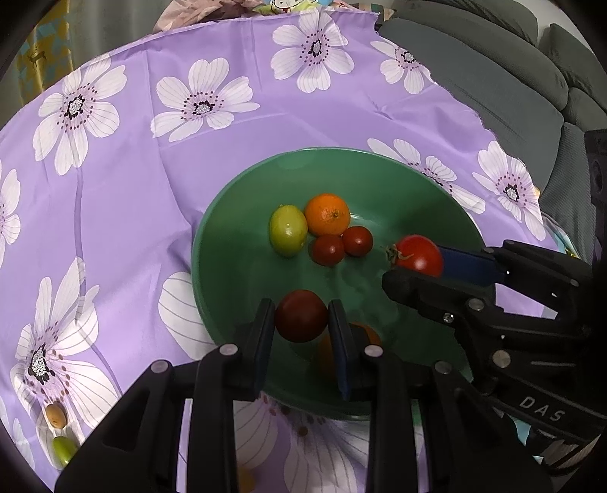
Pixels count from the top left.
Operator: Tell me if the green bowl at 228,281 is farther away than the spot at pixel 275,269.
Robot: Nope.
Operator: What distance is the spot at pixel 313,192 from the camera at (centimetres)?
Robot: 21.5 cm.
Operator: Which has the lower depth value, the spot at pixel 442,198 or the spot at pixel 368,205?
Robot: The spot at pixel 442,198.
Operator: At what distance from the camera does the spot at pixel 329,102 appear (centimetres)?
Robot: 47.5 cm.
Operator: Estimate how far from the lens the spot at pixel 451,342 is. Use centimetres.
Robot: 12.7 cm.
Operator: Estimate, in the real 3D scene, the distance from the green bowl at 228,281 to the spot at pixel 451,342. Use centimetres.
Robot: 16.3 cm.
